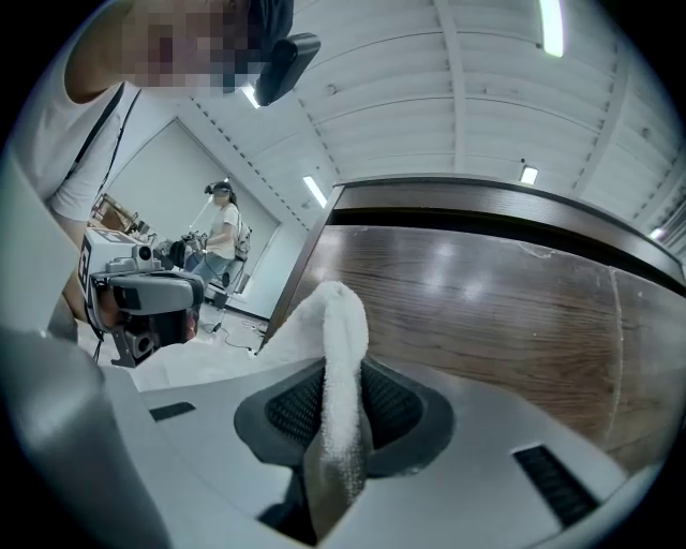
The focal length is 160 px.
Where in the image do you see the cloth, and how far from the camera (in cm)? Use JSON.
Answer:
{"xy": [341, 344], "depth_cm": 9.5}

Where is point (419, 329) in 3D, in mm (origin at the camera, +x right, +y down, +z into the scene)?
(60, 46, 123)

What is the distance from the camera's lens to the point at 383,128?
1.688m

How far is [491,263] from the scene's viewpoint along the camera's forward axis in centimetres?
12.1

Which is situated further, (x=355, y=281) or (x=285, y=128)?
(x=285, y=128)

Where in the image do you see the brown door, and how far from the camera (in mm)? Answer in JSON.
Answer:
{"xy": [492, 305], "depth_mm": 106}

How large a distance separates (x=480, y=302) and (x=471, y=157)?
2.615 meters

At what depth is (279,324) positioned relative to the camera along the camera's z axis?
176mm

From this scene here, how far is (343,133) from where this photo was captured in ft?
6.305

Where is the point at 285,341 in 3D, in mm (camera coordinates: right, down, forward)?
(-45, 50, 111)

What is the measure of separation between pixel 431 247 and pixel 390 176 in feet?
0.426

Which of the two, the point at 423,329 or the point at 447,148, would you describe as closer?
the point at 423,329

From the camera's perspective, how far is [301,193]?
136.00 inches

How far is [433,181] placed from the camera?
18.2cm

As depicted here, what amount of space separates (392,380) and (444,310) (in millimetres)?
74

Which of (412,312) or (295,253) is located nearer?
(412,312)

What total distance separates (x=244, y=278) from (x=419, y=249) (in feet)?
14.969

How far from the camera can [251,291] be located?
3.876m

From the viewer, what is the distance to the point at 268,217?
4041 millimetres
